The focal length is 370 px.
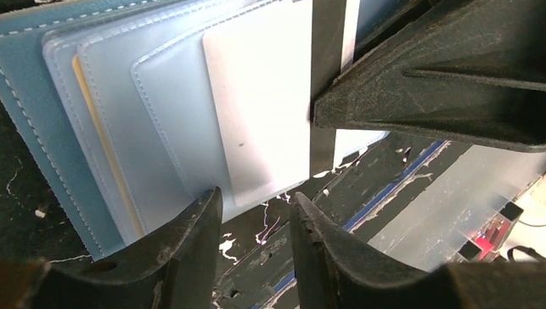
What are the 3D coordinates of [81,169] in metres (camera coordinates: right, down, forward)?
(-0.059, 0.005, 0.110)

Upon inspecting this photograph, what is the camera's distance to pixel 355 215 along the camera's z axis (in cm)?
27.4

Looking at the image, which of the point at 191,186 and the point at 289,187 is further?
the point at 289,187

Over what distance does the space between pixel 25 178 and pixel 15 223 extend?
0.057 ft

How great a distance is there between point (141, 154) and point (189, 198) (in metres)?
0.03

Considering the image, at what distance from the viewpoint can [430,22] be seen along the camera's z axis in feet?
0.38

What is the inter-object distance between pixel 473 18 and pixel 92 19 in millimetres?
110

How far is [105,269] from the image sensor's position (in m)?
0.07

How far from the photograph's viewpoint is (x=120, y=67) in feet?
0.32

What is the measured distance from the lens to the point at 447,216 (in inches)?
17.94

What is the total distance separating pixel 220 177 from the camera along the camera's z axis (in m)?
0.15

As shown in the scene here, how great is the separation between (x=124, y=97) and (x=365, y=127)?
87mm

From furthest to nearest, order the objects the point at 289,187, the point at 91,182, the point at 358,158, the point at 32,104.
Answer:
the point at 358,158
the point at 289,187
the point at 91,182
the point at 32,104

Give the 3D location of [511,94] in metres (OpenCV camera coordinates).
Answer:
(0.085, -0.021, 0.133)

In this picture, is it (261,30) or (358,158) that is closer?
(261,30)

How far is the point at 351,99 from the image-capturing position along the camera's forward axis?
0.13 meters

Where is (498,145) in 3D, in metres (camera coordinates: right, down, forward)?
(0.081, -0.003, 0.135)

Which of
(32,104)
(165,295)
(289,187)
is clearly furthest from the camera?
(289,187)

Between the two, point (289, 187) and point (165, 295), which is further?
point (289, 187)

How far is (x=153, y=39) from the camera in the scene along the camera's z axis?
0.10 meters

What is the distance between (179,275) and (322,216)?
0.05m

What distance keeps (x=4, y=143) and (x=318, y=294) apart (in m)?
0.09

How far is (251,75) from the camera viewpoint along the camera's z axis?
0.402ft
